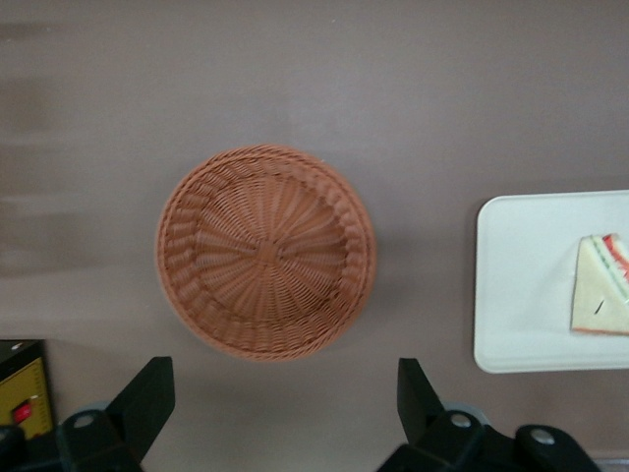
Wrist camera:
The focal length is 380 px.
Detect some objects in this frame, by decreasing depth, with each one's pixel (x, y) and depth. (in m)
sandwich: [600, 296]; 0.555 m
black yellow box: [25, 391]; 0.551 m
brown wicker basket: [266, 252]; 0.546 m
white rectangular tray: [527, 246]; 0.545 m

